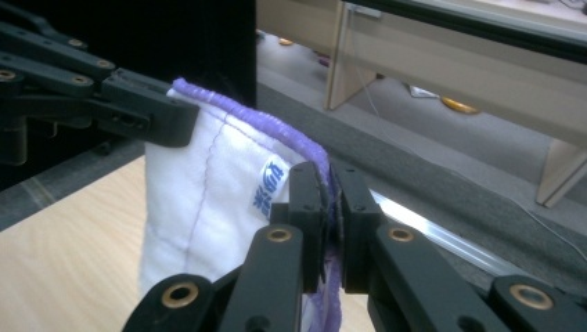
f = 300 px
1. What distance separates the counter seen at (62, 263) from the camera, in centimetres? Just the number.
41.6
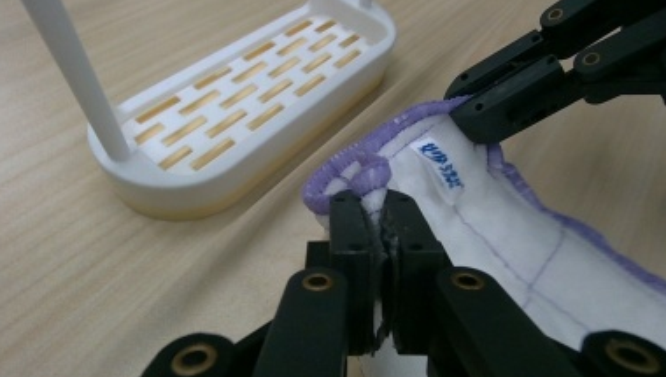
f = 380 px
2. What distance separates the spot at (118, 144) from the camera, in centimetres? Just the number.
13.1
